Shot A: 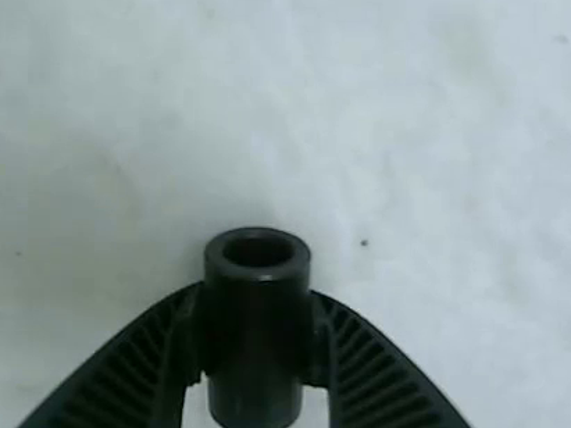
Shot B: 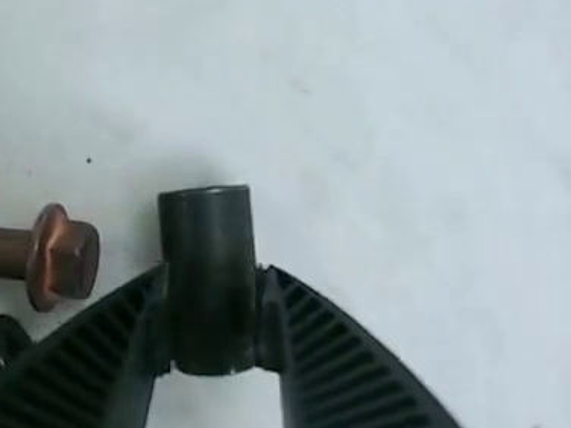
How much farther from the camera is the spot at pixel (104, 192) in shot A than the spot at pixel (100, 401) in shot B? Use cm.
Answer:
2.1cm
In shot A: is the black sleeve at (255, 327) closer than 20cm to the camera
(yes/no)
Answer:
yes
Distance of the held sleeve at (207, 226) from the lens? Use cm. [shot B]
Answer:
about 12.5cm
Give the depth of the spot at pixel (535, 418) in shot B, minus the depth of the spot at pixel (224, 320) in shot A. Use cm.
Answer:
3.8cm
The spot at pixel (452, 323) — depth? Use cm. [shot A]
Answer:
about 12.3cm
